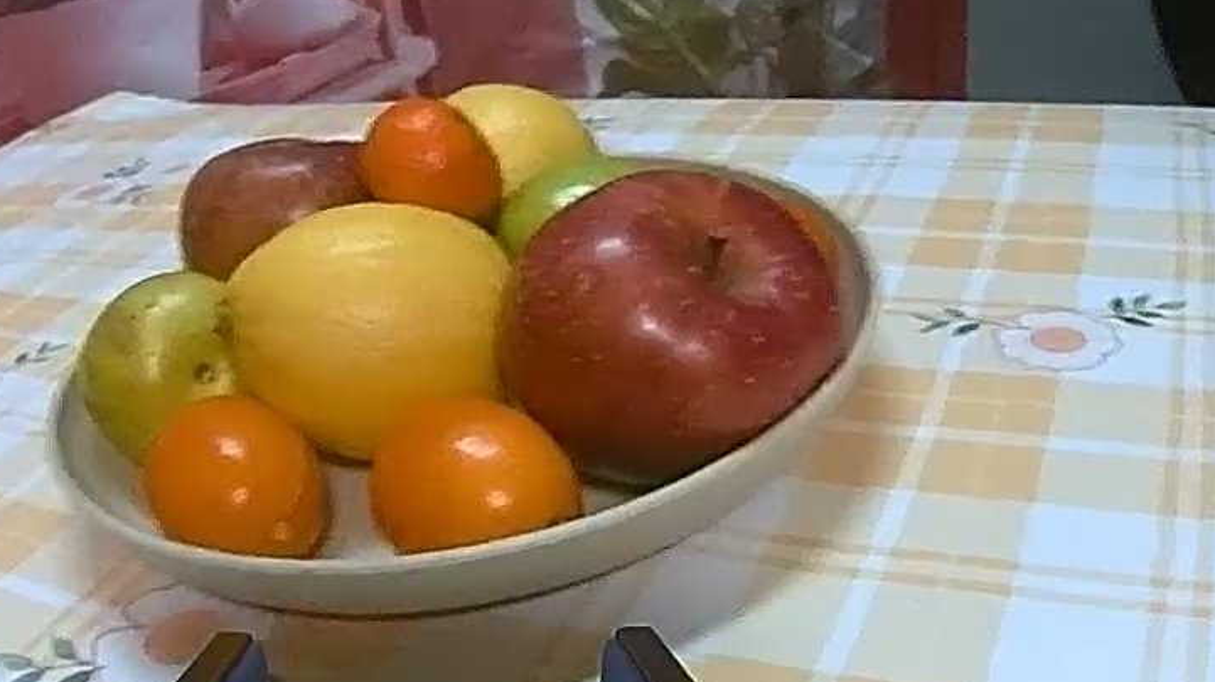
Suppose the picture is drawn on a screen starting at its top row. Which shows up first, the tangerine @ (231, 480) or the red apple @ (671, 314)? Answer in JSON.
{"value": "the red apple"}
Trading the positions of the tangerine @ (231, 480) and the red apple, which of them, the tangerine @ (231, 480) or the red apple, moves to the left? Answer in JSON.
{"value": "the red apple"}
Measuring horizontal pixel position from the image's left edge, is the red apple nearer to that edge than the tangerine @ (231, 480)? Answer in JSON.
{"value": "no"}
